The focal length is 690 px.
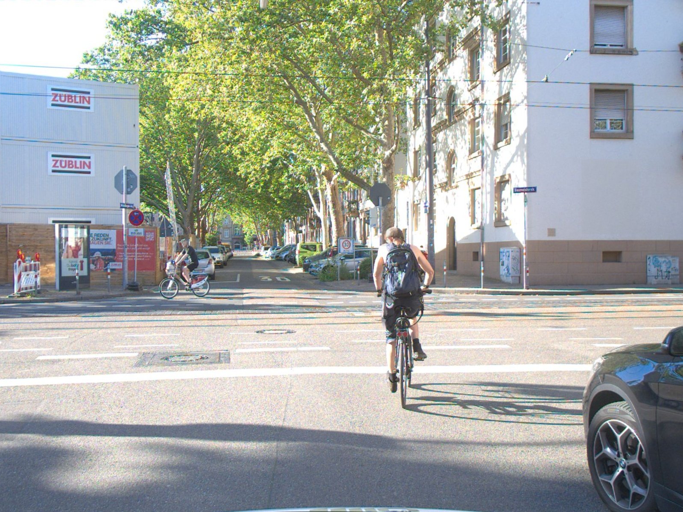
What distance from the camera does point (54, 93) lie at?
30.5 meters

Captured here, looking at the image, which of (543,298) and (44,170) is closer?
(543,298)

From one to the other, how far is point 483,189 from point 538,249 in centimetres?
546

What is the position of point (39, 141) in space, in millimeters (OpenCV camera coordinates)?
(-13390, -4824, 30230)

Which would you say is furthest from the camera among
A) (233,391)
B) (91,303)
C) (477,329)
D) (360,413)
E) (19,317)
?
(91,303)

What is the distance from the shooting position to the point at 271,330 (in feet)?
44.4

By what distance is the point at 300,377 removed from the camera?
8476mm

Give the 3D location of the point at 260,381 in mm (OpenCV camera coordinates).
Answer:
(-992, 1453, 8390)

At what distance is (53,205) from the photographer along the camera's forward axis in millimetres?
30528

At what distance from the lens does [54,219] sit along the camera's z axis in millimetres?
30540

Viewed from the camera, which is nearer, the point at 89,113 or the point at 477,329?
the point at 477,329

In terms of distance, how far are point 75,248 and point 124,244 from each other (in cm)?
427

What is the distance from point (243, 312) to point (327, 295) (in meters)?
6.17

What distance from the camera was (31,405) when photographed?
723 cm

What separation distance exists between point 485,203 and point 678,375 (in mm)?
28149

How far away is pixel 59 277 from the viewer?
83.1ft

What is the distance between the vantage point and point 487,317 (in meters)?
16.0

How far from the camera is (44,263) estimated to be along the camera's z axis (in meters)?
29.0

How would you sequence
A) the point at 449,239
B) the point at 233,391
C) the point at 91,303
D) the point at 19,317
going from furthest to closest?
the point at 449,239 > the point at 91,303 > the point at 19,317 > the point at 233,391

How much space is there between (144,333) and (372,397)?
711cm

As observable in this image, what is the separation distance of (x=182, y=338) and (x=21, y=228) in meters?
19.8

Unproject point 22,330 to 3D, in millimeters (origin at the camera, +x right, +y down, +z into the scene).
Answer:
(-6490, 1454, 13931)
